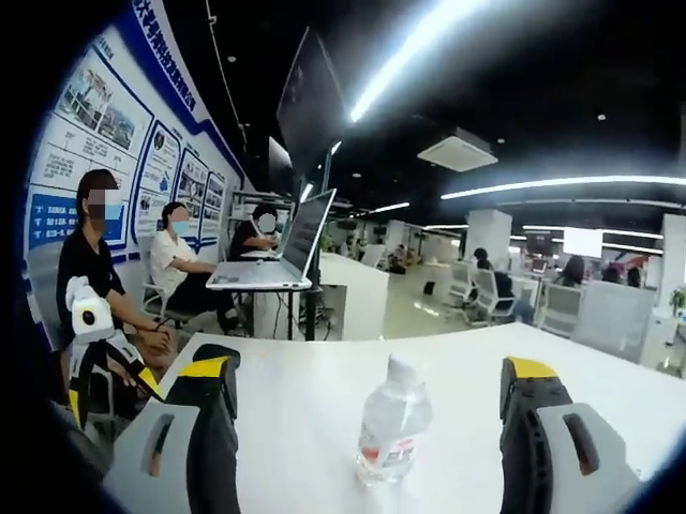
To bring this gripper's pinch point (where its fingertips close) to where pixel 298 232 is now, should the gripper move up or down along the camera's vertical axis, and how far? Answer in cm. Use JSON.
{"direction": "up", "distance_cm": 14.5}

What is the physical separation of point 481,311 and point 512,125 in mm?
2617

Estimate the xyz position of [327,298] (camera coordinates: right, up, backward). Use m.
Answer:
(-0.369, -0.357, -2.127)

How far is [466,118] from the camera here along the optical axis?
2339 mm

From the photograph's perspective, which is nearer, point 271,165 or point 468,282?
point 271,165

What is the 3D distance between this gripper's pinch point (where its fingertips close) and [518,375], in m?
0.077

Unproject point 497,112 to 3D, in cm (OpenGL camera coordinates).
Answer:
(162.2, 182.6, -202.5)

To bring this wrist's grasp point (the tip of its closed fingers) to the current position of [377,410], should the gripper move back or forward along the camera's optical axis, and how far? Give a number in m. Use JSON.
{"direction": "forward", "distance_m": 0.028}

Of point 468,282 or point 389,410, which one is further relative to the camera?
point 468,282

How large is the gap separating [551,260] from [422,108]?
2854mm

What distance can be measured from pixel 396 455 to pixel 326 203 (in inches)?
21.44

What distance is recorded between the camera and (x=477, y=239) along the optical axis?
4.722 meters

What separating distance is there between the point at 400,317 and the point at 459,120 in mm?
2895

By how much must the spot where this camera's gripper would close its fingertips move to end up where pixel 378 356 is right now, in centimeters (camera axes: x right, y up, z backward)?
(1.8, -17.0, -37.7)

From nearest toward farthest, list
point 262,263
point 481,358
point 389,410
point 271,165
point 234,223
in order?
1. point 389,410
2. point 481,358
3. point 262,263
4. point 271,165
5. point 234,223

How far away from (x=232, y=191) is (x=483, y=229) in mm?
5589

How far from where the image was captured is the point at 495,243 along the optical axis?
444.7 cm

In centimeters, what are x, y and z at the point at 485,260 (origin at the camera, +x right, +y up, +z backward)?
(172.9, -0.1, -301.5)

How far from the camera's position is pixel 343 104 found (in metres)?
0.405

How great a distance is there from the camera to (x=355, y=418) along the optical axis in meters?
0.284

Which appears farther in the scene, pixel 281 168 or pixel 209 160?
pixel 209 160

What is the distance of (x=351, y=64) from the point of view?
1.708 metres

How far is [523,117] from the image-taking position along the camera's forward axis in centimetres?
189.7

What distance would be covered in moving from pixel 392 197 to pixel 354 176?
1050 millimetres

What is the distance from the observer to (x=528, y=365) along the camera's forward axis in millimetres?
83

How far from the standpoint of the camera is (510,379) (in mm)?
79

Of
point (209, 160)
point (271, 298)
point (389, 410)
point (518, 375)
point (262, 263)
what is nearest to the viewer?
point (518, 375)
